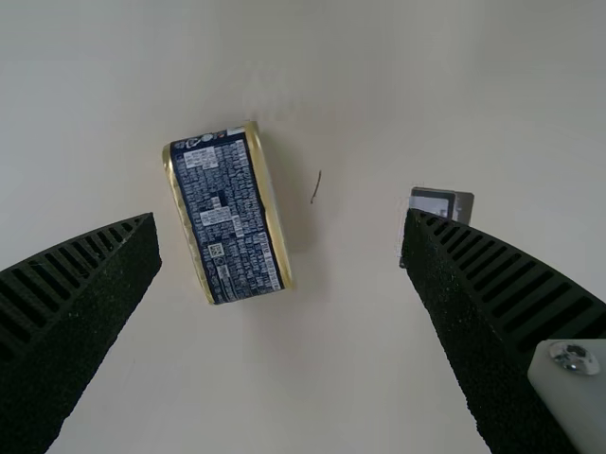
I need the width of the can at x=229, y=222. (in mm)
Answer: Approximately 48 mm.
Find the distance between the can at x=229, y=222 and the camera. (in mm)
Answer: The can at x=229, y=222 sits about 194 mm away.
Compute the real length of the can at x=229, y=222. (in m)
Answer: It measures roughly 0.091 m.
